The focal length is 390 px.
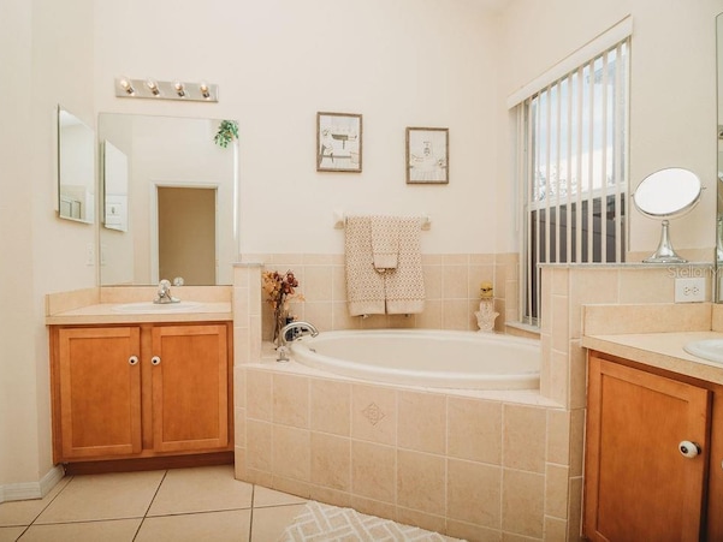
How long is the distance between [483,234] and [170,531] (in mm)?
2350

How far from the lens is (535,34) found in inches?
92.5

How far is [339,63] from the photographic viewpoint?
2511mm

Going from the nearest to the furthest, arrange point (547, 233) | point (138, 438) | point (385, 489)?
point (385, 489)
point (138, 438)
point (547, 233)

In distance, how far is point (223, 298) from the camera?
246 cm

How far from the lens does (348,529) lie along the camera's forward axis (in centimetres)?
153

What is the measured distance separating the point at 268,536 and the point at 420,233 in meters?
1.80

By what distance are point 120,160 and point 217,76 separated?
0.78 metres

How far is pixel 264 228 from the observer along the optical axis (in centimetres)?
248

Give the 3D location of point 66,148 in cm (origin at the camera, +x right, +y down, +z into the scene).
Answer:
(-150, -63, 198)

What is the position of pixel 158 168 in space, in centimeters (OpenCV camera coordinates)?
(-124, -62, 238)

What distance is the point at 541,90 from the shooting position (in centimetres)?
236

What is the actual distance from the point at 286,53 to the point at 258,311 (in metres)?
1.66

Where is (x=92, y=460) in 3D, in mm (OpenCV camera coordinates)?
(-1326, 934, 1913)

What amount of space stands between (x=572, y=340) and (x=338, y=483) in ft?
3.60

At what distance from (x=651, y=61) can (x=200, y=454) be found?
9.01ft

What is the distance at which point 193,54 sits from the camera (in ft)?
7.78

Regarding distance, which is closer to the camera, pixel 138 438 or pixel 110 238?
pixel 138 438

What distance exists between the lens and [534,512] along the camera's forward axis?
53.7 inches

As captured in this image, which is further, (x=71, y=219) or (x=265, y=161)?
(x=265, y=161)

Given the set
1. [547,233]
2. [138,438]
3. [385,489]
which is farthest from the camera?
[547,233]

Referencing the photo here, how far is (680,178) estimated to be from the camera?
1501 millimetres
